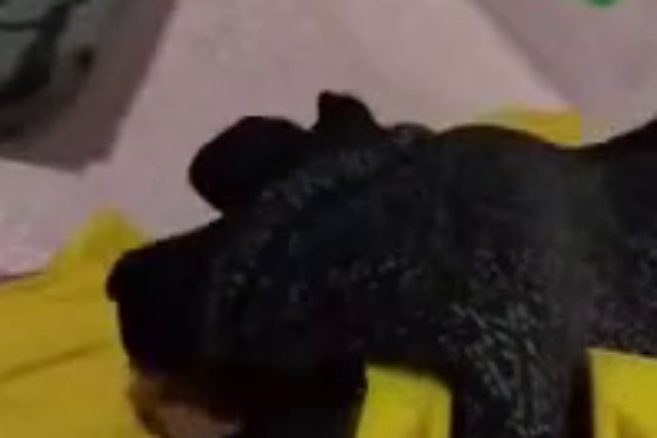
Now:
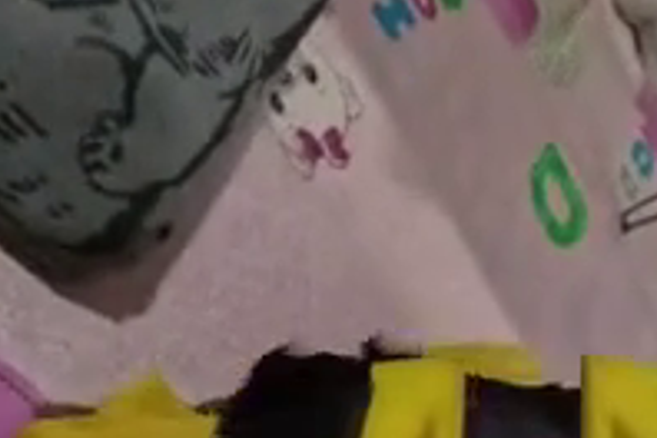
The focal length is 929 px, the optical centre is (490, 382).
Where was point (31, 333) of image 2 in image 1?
out of view
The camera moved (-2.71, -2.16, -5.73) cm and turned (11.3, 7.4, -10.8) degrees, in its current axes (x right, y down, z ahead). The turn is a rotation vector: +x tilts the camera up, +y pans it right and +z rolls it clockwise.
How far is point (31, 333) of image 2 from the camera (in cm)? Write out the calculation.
Match in image 1: out of view, so can't triangulate
Depth ≈ 32.7 cm
